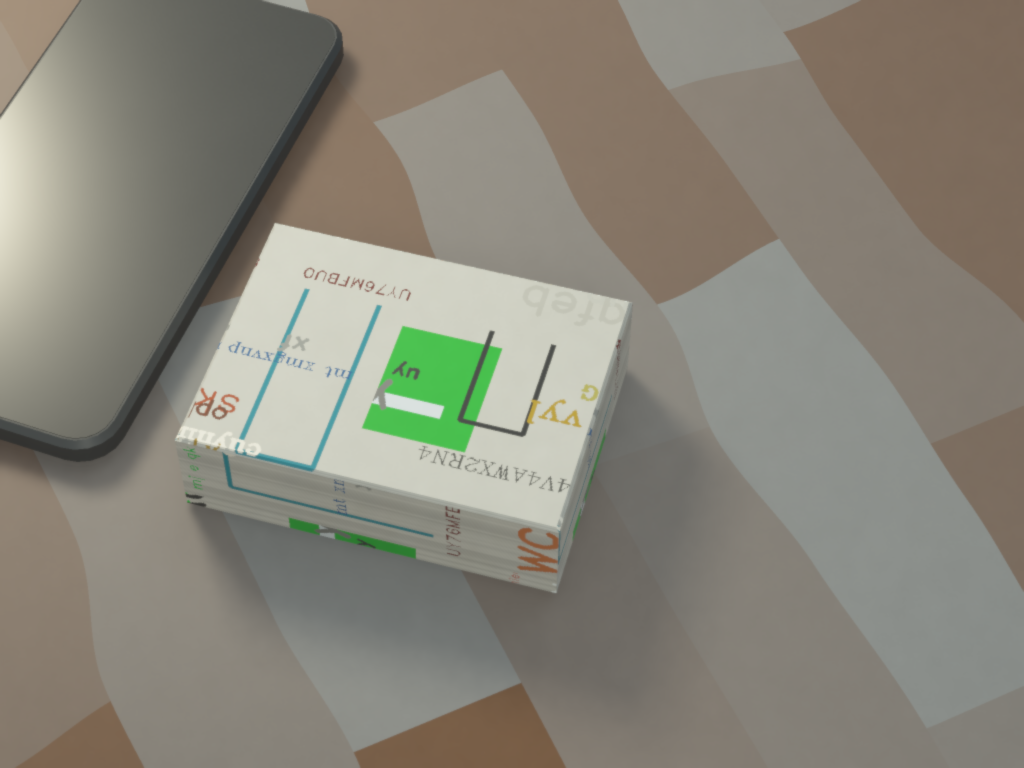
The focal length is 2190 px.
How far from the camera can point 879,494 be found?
507 millimetres

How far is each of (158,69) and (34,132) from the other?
0.123ft

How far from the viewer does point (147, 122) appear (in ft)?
1.85

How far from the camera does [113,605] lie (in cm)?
48.8

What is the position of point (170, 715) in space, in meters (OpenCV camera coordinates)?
(-0.073, 0.071, 0.471)

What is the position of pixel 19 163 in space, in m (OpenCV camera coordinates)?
(-0.125, -0.056, 0.556)

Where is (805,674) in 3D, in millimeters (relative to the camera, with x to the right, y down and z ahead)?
(64, 63, 478)

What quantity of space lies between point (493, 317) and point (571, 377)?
25mm

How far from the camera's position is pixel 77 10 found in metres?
0.59

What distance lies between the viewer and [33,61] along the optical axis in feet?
1.93

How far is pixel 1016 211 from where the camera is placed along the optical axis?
0.56 metres

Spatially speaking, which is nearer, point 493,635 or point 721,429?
point 493,635

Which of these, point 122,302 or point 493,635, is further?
point 122,302

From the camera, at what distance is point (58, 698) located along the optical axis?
1.553 feet

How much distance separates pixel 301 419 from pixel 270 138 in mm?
104

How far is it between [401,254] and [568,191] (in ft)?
0.21

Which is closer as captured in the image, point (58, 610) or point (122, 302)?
point (58, 610)

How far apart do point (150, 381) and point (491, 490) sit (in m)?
0.10

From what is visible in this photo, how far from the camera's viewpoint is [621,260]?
549 mm

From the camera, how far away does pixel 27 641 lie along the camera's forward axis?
1.581 feet

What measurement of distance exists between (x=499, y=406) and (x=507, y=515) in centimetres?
2.9
